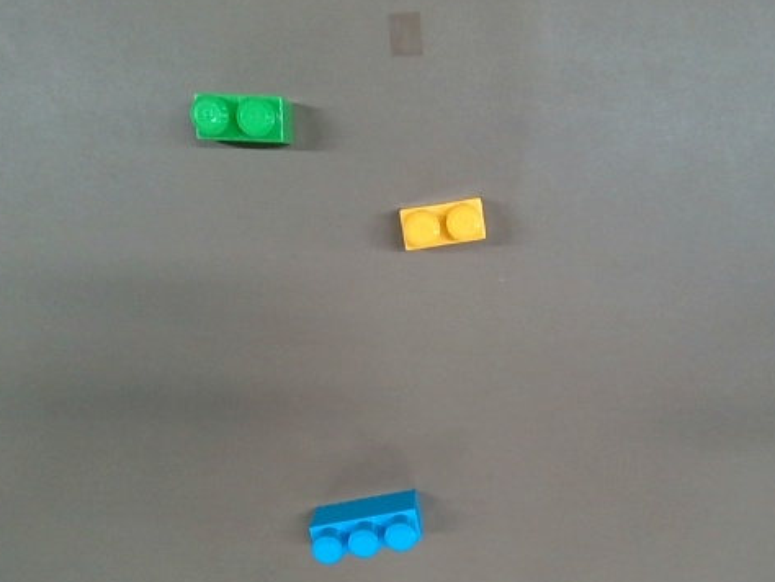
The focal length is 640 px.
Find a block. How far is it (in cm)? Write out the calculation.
Position in the image: (365, 525)
Edges: (311, 538), (420, 517)
Size in pixels = √((420 - 311)² + (538 - 517)²) = 111 px
Physical size ≈ 9.5 cm
Distance from the camera = focal length × physical size / size in pixels = 640 × 9.5 / 111 = 54.8 cm
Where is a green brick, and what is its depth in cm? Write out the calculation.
Position in the image: (224, 116)
Edges: (191, 117), (291, 120)
Size in pixels = √((291 - 191)² + (120 - 117)²) = 100 px
Physical size ≈ 6.8 cm
Distance from the camera = focal length × physical size / size in pixels = 640 × 6.8 / 100 = 43.5 cm
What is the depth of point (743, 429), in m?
0.575
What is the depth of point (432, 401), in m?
0.561
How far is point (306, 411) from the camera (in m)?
0.560
